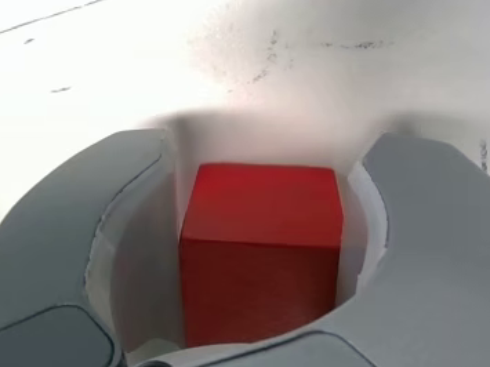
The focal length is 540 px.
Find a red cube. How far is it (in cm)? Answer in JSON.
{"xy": [261, 236], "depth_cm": 12.6}
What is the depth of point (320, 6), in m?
0.14
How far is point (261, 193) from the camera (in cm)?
14.4
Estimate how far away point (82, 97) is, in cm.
16.2
